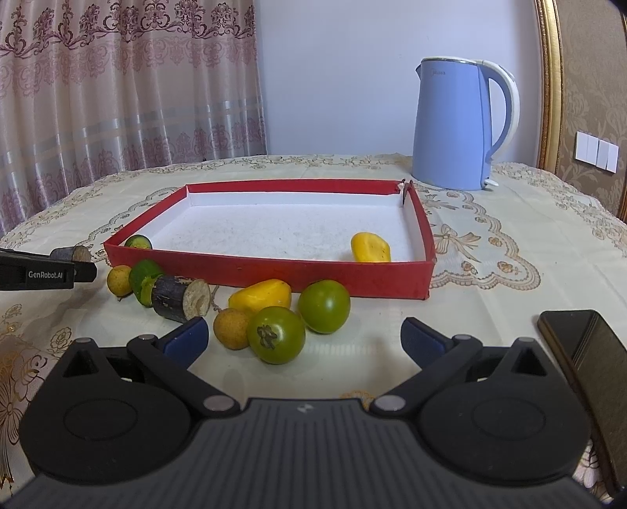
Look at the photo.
Pushing the green fruit near <275, 333> to the light blue kettle moves it, in depth from the camera, farther
Centring the small yellow fruit near <118, 285> horizontally in the photo means moving it to the right.
The green fruit near <275, 333> sits, compared with the small yellow fruit near <118, 285>, to the right in the photo.
Which way the light blue kettle moves to reach the green fruit near <275, 333>, left or right in the image: left.
